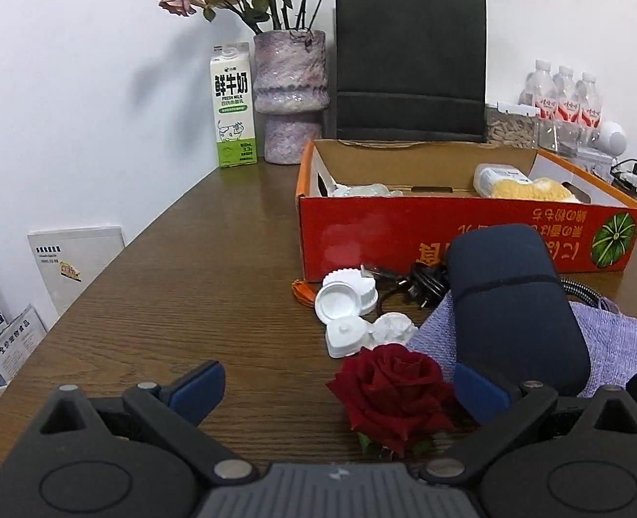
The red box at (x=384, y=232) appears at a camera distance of 25.8 cm.
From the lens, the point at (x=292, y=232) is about 37.4 cm away.
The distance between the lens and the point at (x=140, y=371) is 20.6 cm.
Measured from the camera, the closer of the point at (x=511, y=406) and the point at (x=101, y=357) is the point at (x=511, y=406).
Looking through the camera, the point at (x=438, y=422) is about 14.0 cm away.
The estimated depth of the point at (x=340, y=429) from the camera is 16.7 cm.
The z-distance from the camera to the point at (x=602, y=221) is 24.4 cm.
